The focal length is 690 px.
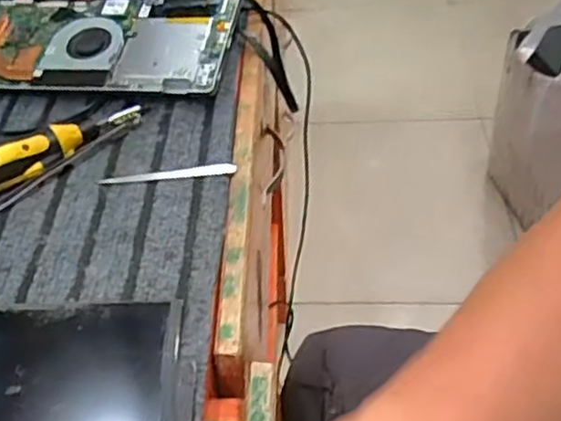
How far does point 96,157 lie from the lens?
0.536 metres

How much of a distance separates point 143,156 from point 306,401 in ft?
0.921

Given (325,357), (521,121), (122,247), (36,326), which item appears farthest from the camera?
(521,121)

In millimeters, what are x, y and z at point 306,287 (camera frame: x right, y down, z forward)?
(49, 156, 1399)

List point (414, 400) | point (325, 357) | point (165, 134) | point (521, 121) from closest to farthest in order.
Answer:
point (414, 400)
point (165, 134)
point (325, 357)
point (521, 121)

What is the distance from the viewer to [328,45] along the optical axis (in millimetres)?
2107

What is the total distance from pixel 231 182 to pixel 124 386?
0.190 m

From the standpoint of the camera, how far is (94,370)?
39.0 centimetres

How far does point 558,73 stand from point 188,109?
91.7 cm

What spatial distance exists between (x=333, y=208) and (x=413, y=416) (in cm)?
128.1

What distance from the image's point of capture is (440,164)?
1.681 metres

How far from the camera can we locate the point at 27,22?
2.110ft

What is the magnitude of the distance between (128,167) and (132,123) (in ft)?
0.167

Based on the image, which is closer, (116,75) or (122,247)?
(122,247)

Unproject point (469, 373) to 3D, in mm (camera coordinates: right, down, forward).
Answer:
(84, 74, 315)

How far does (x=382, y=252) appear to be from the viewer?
1.502 meters

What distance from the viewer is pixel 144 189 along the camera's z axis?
19.97 inches

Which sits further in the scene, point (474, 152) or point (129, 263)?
point (474, 152)

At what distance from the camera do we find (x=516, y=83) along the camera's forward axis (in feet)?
4.440

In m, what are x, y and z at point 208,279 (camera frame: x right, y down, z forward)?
(-0.047, 0.045, 0.446)

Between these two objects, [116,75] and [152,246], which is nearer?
[152,246]

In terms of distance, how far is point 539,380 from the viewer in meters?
0.313

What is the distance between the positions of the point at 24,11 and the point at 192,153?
25.7 cm
